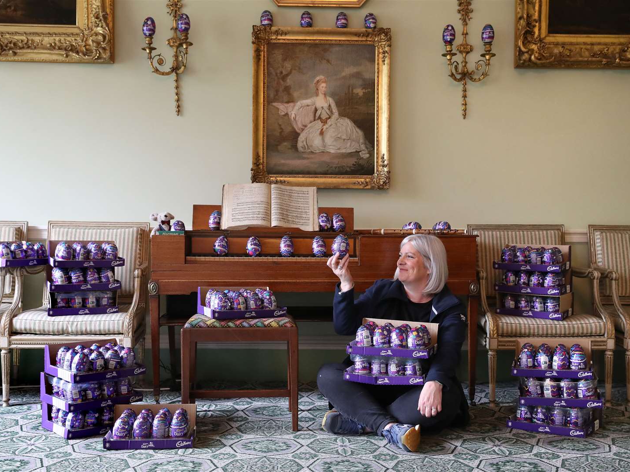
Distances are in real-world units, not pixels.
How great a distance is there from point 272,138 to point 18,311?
193cm

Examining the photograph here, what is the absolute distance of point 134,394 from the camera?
3125 mm

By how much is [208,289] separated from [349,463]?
1.22 metres

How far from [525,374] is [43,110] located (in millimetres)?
3493

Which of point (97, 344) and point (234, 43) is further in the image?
point (234, 43)

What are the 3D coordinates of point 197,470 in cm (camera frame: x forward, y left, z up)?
(259, 49, -98)

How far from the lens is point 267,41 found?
4.22 m

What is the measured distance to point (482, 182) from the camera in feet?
14.3

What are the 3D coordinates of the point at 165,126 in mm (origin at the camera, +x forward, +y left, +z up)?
(4288, 1033, 755)

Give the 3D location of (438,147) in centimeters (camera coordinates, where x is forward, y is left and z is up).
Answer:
(434, -86, 62)

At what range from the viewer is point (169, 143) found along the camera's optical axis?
4.29 metres

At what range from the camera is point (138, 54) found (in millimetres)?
4257

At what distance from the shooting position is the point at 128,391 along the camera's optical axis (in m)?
3.11

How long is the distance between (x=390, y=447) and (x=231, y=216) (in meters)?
1.59

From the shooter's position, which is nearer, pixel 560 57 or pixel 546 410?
pixel 546 410

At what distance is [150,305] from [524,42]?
3.01m

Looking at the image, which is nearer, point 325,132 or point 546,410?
point 546,410

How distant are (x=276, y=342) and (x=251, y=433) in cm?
128

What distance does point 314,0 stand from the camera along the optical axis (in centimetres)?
421

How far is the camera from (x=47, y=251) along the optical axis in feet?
12.6

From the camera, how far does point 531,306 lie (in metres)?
3.74
